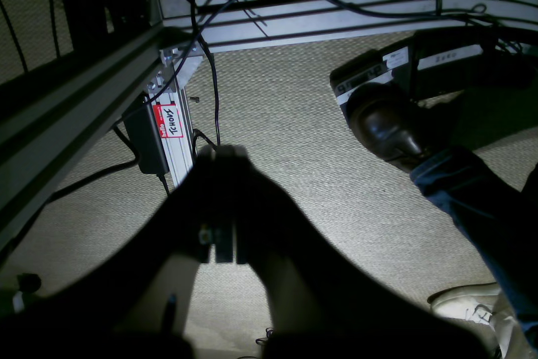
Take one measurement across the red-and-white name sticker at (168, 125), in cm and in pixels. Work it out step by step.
True size ≈ 6.6 cm
Edges: (165, 104), (171, 137)
Size in the image = √((171 − 165)² + (137 − 104)²) = 34 px
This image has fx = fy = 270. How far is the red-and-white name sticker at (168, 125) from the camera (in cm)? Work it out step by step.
Distance = focal length × true size ÷ size in the image = 270 × 6.6 ÷ 34 = 52.4 cm
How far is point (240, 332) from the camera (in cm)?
122.8
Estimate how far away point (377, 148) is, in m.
0.508
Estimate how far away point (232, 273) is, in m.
0.957
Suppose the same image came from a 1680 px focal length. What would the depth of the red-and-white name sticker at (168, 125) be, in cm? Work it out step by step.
Distance = focal length × true size ÷ size in the image = 1680 × 6.6 ÷ 34 = 326.1 cm
